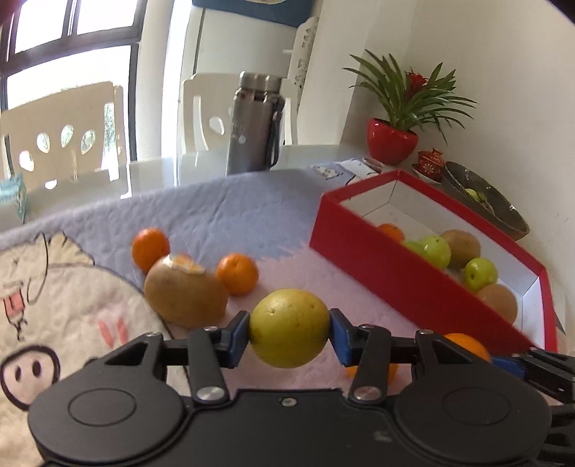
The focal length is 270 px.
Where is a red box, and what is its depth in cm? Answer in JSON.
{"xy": [422, 292], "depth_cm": 21.9}
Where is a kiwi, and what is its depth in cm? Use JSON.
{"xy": [466, 247], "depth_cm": 29.5}
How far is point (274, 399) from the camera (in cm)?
5.9
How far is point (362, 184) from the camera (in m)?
0.319
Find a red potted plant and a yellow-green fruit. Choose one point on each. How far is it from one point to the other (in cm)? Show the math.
Red potted plant: pixel (412, 99), depth ≈ 56.2 cm
Yellow-green fruit: pixel (290, 322), depth ≈ 11.6 cm
Offset in the image plane ≈ 53.3 cm
Depth offset = 56.2 - 11.6 = 44.6 cm
Straight-line distance = sqrt(offset in the image plane^2 + depth offset^2) = sqrt(53.3^2 + 44.6^2) = 69.5 cm
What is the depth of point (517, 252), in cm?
29.7
